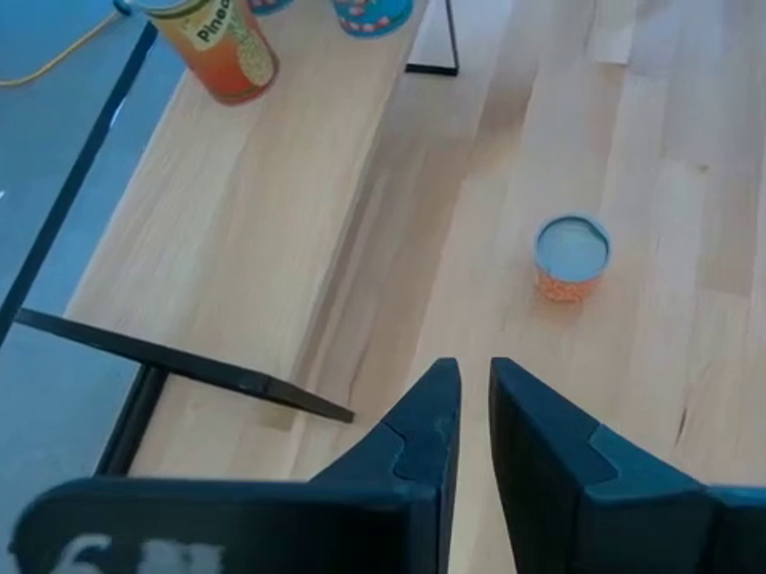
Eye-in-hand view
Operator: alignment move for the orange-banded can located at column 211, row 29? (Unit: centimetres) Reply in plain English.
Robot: 16.2 centimeters left and 10.7 centimeters up, then it's aligned.
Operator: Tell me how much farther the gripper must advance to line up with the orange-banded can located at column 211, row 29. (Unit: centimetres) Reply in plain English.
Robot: Still 31.0 centimeters.
